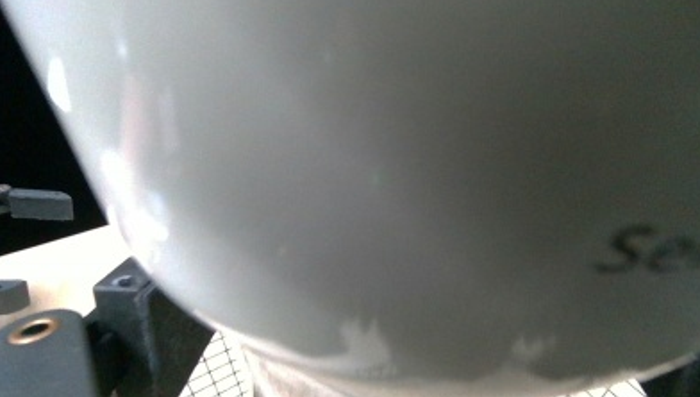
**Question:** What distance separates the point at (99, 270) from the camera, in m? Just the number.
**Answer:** 0.383

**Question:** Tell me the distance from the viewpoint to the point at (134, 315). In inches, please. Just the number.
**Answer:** 2.7

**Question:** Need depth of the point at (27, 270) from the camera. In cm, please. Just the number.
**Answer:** 38.1

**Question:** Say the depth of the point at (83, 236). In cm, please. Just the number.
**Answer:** 42.2

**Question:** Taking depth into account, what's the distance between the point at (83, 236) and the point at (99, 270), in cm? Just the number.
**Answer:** 6.4

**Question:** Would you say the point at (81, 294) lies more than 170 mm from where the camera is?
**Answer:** Yes

